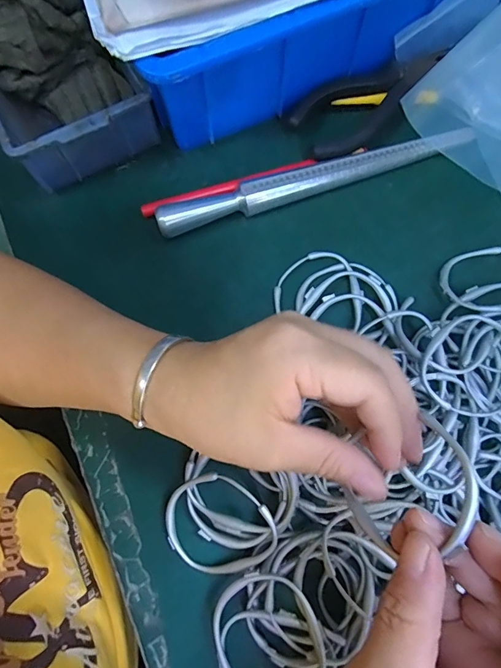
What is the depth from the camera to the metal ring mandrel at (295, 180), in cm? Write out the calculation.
Edge pixels: (158, 225), (472, 132)
Real size across the line of sight ≈ 23.1 cm
Size in the image = √((472 - 158)² + (225 - 132)²) = 327 px
Focal length ≈ 410 px
Distance from the camera = focal length × real size / size in the image = 410 × 23.1 / 327 = 29.0 cm
